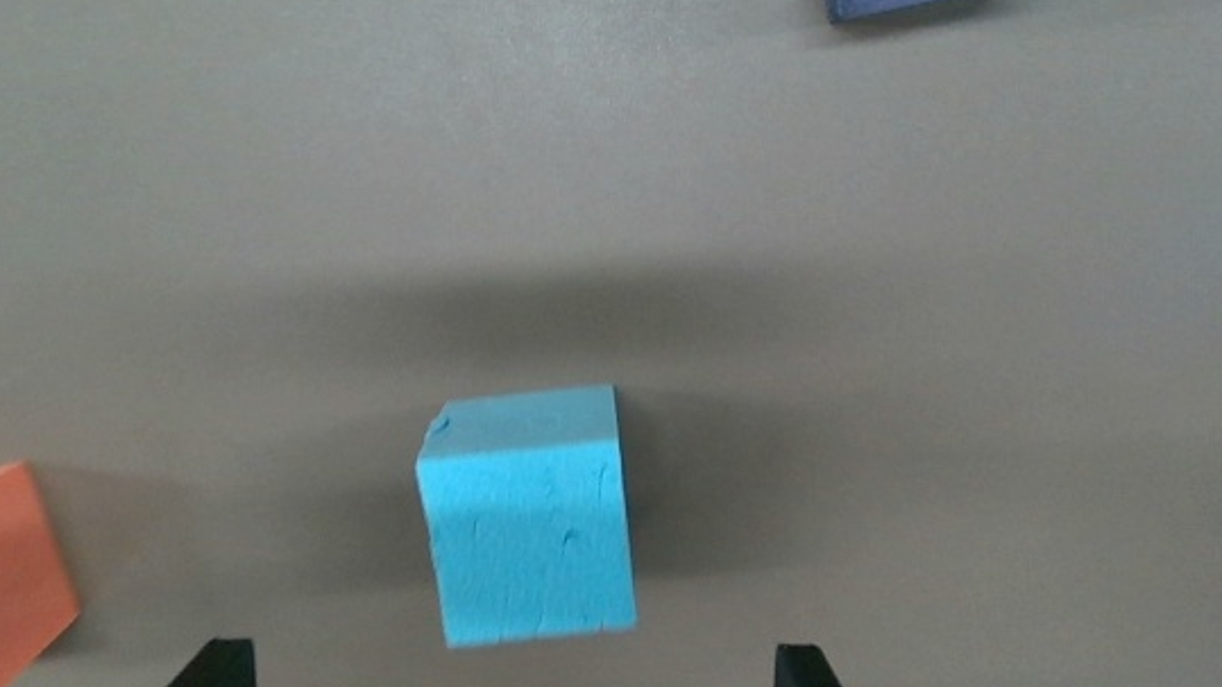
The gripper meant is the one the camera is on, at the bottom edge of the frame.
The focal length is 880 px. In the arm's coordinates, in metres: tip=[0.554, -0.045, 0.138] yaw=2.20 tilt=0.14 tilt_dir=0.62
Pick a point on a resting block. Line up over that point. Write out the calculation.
Resting block: pixel (518, 470)
Where the gripper would land: (537, 480)
Error right in the picture ≈ -0.005 m
Error up in the picture ≈ 0.003 m
Picture right, in the arm's axes = (cos(yaw), sin(yaw)) = (cos(2.20), sin(2.20)) = (-0.589, 0.808)
Picture up, in the arm's axes = (-sin(yaw), cos(yaw)) = (-0.808, -0.589)
Move = error right × picture right + error up × picture up = -0.005 × (-0.589, 0.808) + 0.003 × (-0.808, -0.589) = (0.001, -0.006) m
Goal = tip + move = (0.554, -0.045) + (0.001, -0.006) = (0.555, -0.051) m
Length of the move = √(0.001² + (-0.006)²) = 0.006 m
Lined up before the move (within 0.02 m)? 0.006 < 0.02, so yes
